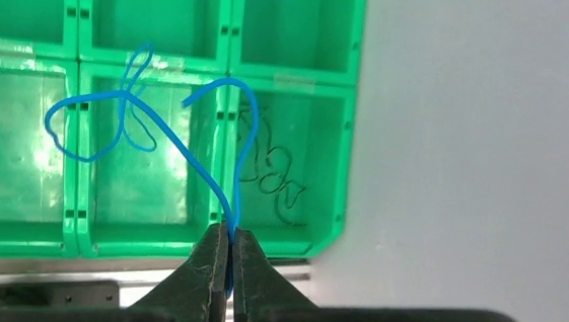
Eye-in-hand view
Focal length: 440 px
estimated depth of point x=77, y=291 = 0.42 meters
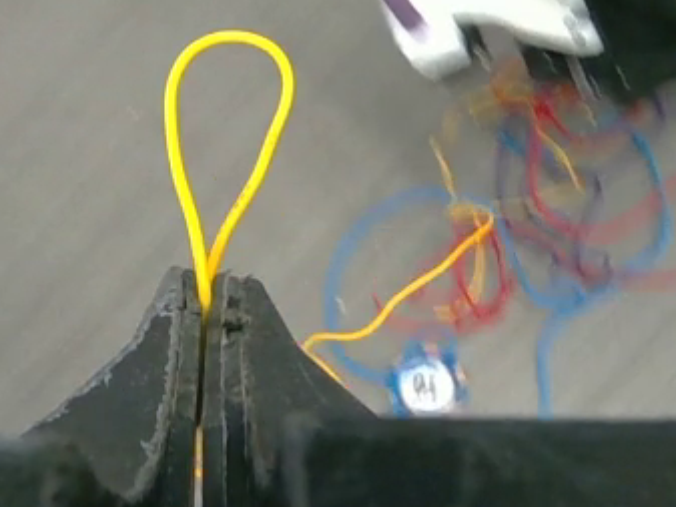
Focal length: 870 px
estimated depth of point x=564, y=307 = 0.45 meters
